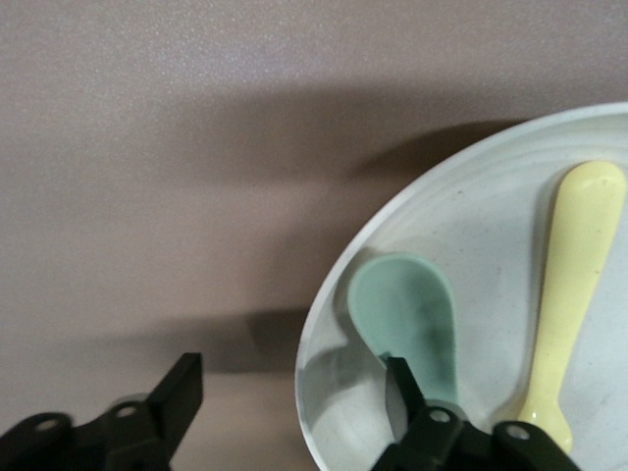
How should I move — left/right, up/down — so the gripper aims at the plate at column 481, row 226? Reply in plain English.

0.070 metres to the right and 0.069 metres up to line up with the plate at column 481, row 226.

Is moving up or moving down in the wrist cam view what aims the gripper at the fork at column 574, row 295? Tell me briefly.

Up, toward the fork at column 574, row 295.

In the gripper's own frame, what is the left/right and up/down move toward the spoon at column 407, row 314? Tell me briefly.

0.045 metres to the right and 0.035 metres up.

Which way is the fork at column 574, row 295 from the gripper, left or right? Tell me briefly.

For the fork at column 574, row 295, it's right.

